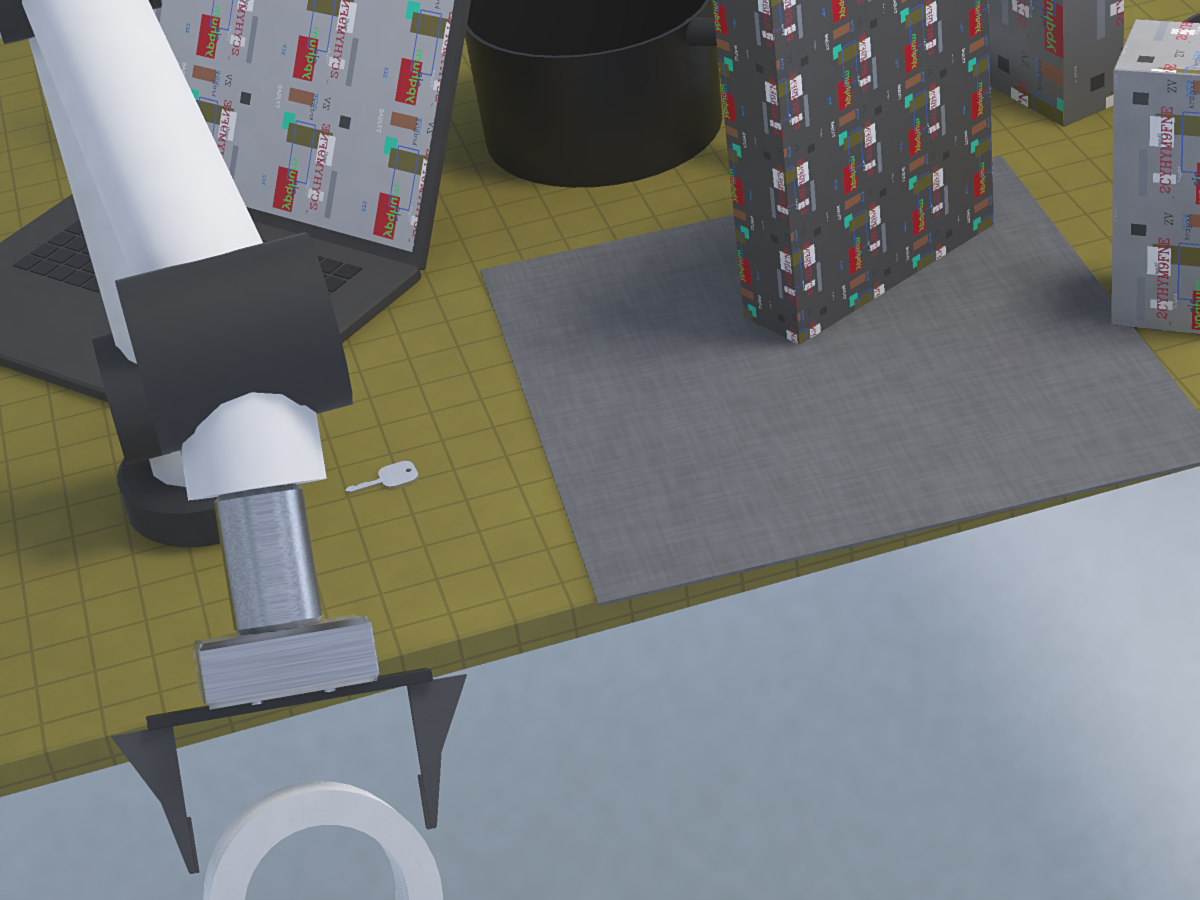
**Question:** Taking depth into account, what's the distance between the pot at 594,94 and the key at 390,478?
**Answer:** 0.40 m

**Question:** Taking depth into account, what's the distance between pixel 570,134 and pixel 533,563?
**Answer:** 0.47 m

**Question:** Taking depth into account, what's the distance between pixel 510,9 and pixel 463,91?
**Answer:** 0.10 m

**Question:** Taking depth into account, what's the distance between pixel 519,408 and pixel 983,666?
**Answer:** 1.19 m

**Question:** What's the camera depth reading for the pot at 594,94?
**Answer:** 1.82 m

**Question:** Checking: how far is the key at 390,478 from my camera right now?
**Answer:** 1.58 m

